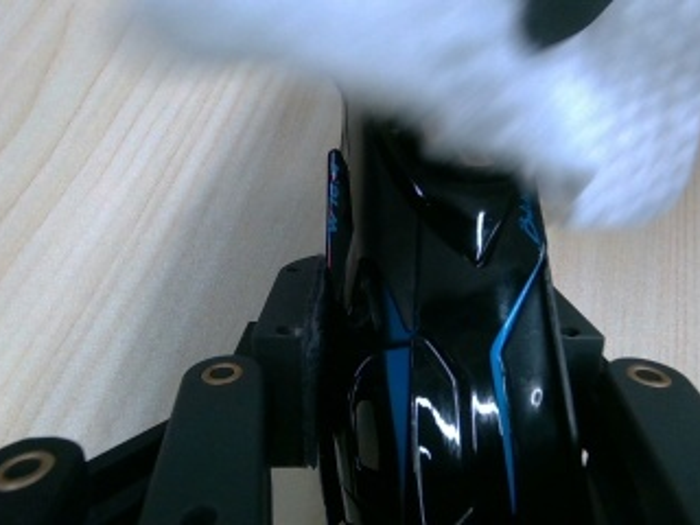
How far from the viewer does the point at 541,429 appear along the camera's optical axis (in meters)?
0.064

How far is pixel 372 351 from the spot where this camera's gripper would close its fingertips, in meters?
0.043

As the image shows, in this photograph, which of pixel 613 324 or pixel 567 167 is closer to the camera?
pixel 567 167

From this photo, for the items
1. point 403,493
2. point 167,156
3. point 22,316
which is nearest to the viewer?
point 403,493

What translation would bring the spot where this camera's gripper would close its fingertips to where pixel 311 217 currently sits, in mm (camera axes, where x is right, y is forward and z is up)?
(-24, 30, 21)

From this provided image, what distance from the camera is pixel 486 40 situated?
0.056 metres

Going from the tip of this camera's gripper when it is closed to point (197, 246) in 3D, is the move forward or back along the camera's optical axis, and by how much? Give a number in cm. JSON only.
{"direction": "forward", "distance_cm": 2.4}

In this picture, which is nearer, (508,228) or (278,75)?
(508,228)

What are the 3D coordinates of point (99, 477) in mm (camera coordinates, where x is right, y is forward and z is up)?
(-32, 62, -28)

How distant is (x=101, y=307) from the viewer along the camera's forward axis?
0.425ft

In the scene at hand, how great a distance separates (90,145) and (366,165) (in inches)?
4.39

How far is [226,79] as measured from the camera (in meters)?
0.160

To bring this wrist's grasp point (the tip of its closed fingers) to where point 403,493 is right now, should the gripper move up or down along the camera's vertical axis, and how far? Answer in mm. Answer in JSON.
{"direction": "down", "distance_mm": 24}

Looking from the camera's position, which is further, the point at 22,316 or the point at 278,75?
the point at 278,75

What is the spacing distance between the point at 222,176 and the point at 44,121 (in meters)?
0.060

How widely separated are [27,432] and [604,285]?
0.524ft

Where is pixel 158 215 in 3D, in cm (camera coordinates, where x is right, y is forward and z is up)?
(-5.6, 14.1, 1.4)

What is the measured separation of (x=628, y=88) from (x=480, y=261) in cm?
3.0

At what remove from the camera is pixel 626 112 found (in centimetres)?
6.2

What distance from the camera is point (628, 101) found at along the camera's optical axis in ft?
0.200

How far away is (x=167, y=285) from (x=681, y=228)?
0.517 feet

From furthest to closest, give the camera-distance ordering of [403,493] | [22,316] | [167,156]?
[167,156] → [22,316] → [403,493]

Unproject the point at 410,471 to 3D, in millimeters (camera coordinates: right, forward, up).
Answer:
(8, 63, -28)

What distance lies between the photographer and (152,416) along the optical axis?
12.0 cm

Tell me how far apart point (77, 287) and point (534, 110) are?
0.407 ft

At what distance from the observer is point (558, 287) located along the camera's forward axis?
5.41 inches

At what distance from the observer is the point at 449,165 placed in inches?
2.82
